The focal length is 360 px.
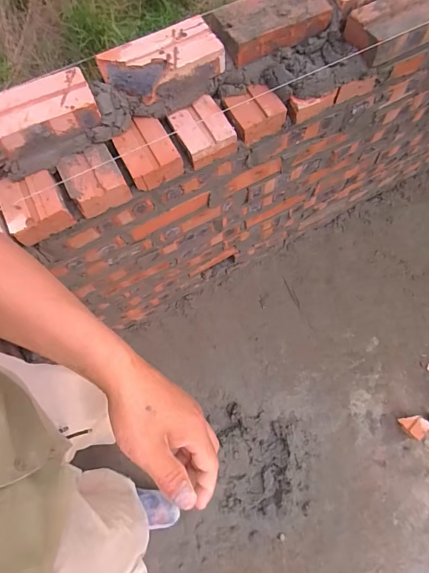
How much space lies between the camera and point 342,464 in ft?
3.76

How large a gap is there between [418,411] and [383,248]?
1.826ft

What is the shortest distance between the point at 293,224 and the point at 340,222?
0.27 m

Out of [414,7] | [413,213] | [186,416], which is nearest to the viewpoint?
[186,416]

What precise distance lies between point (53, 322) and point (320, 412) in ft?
3.46

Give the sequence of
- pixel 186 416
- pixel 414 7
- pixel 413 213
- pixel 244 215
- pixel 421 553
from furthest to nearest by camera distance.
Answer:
pixel 413 213 > pixel 421 553 > pixel 244 215 > pixel 414 7 > pixel 186 416

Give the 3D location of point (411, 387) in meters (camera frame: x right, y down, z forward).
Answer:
(0.639, 0.323, 1.176)

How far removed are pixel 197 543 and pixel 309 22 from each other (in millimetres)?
1331

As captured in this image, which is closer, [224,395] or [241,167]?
[241,167]

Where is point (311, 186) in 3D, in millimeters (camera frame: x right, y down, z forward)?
(272, -280, 987)

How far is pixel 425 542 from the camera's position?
1.07 metres

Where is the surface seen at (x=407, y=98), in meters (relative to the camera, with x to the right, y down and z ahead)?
(0.441, -0.431, 0.791)

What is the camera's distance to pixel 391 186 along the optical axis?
1.33m

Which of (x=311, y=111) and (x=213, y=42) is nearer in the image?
(x=213, y=42)

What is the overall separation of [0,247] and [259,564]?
3.846 feet

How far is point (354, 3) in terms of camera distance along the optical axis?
0.63 m

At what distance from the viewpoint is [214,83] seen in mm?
648

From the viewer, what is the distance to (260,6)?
627 millimetres

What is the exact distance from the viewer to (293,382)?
1.21 metres

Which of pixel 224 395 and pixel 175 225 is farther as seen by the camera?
pixel 224 395

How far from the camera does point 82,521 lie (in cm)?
59.1

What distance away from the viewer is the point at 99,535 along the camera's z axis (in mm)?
594

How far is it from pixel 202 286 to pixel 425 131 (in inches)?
33.05
